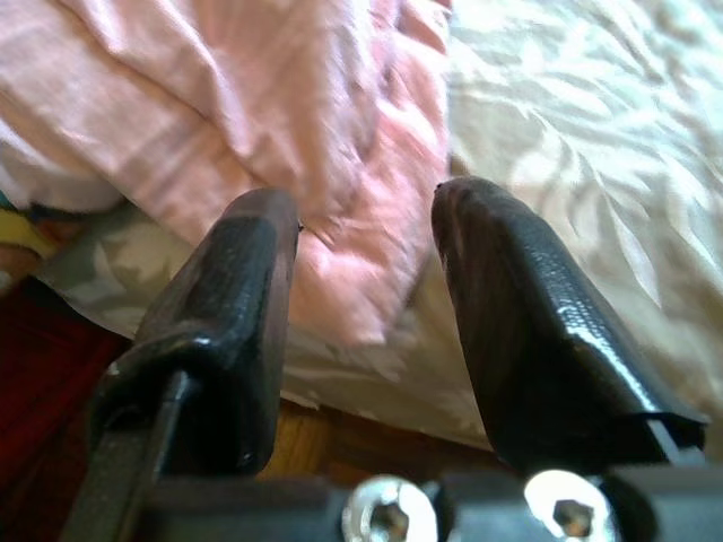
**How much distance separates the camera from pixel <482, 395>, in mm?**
77 millimeters

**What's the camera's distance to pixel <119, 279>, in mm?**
283 millimeters

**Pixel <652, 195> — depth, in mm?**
236 millimeters

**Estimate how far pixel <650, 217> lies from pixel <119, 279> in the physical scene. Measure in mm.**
309 millimeters

